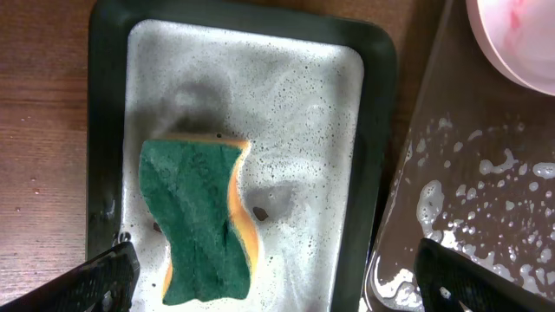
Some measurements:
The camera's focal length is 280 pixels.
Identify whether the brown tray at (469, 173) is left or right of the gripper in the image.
right
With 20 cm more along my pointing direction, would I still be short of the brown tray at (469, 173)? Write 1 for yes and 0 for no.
0
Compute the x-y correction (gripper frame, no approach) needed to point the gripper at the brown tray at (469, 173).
17.0 cm to the right / 5.1 cm down
